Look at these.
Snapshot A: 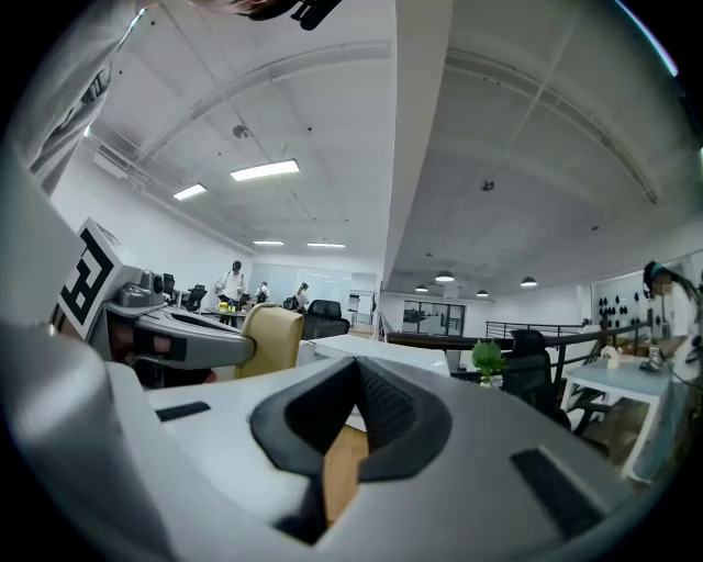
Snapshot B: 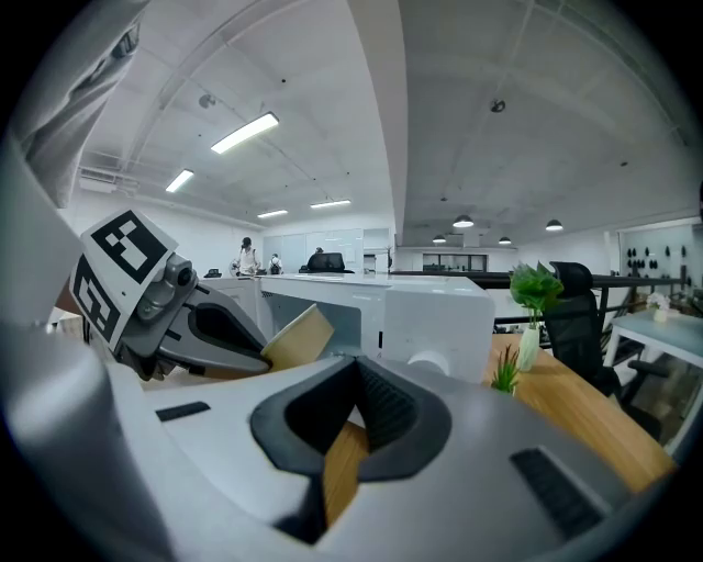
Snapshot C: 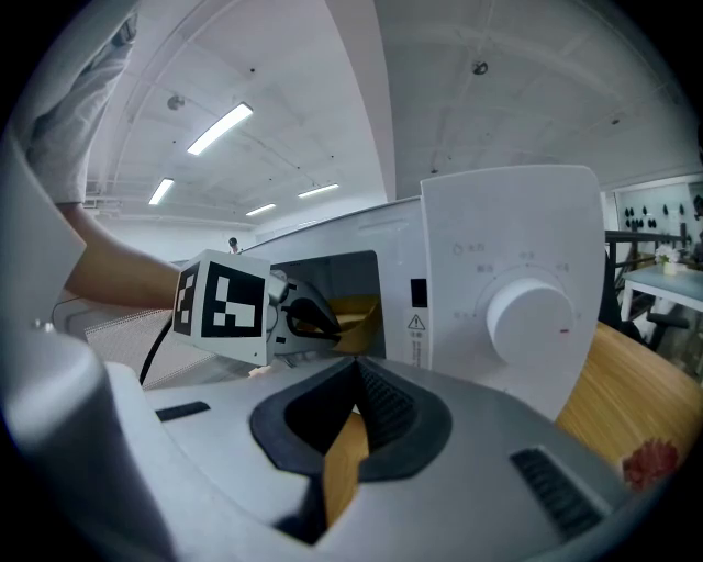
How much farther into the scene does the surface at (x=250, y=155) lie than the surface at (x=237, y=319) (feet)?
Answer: About 10 feet
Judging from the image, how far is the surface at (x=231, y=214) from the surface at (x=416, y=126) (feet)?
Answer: About 20 feet
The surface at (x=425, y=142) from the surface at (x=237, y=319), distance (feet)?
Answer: About 15 feet
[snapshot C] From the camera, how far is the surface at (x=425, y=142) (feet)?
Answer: About 10 feet
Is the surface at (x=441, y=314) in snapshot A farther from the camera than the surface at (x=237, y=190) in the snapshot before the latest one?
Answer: Yep
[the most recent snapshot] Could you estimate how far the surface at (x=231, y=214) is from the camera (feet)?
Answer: About 16 feet
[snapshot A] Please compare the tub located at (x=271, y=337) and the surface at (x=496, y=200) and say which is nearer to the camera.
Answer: The tub located at (x=271, y=337)
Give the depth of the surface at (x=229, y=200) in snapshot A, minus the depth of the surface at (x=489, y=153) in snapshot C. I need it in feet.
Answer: 3 feet
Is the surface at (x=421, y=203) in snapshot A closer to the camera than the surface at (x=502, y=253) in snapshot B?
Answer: Yep
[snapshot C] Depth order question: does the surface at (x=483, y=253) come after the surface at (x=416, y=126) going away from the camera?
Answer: Nope
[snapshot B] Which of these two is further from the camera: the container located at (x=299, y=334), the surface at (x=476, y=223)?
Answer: The surface at (x=476, y=223)
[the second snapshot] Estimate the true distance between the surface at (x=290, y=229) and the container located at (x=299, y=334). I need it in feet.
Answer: About 22 feet
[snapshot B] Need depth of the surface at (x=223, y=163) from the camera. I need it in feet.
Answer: About 10 feet
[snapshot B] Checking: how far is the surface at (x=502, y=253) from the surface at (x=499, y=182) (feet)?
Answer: About 11 feet
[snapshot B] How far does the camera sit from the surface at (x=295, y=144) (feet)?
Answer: About 9 feet
